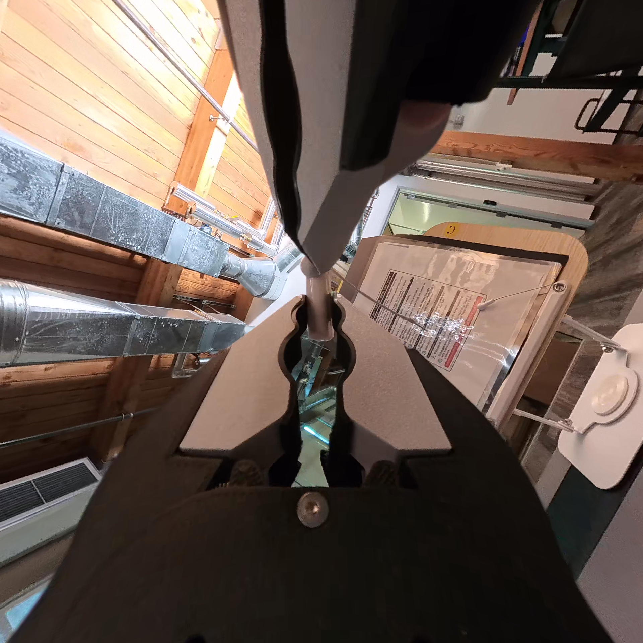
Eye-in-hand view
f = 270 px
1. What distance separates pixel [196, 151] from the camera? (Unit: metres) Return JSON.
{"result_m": 2.28}
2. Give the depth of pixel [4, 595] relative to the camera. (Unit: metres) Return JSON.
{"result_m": 1.87}
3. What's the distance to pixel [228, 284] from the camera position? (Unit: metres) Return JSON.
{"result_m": 3.39}
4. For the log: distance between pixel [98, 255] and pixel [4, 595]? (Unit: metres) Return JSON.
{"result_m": 2.47}
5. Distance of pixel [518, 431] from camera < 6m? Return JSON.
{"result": true}
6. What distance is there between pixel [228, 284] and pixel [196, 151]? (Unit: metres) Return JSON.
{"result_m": 1.48}
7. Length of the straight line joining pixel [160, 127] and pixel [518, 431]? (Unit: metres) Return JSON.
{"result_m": 3.92}
